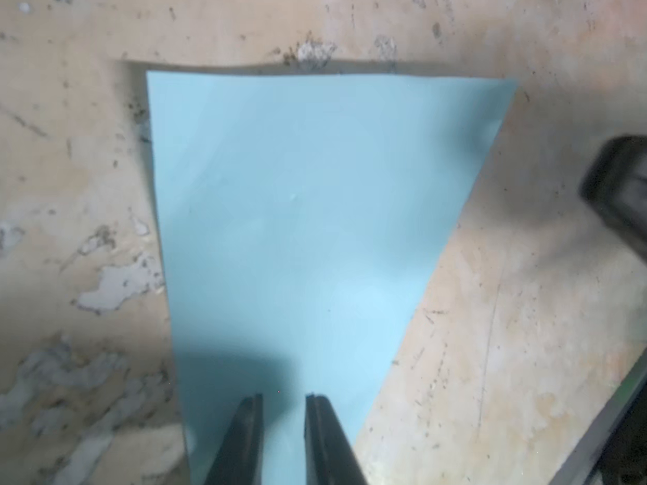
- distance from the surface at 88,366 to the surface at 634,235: 12.1 cm.
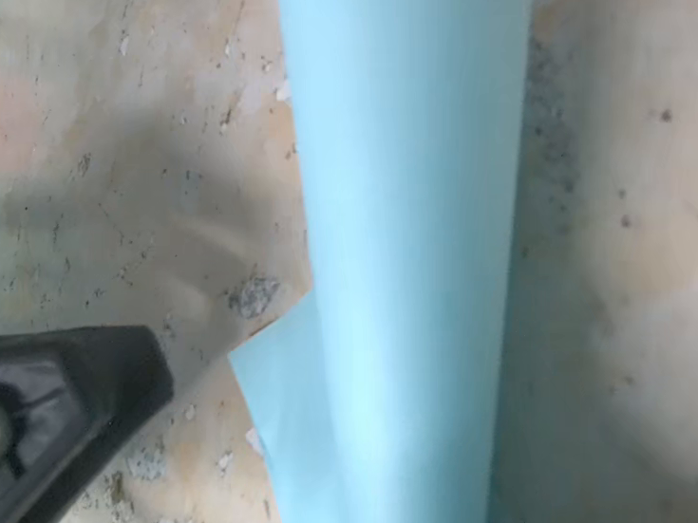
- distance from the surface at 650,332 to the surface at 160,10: 17.1 cm.
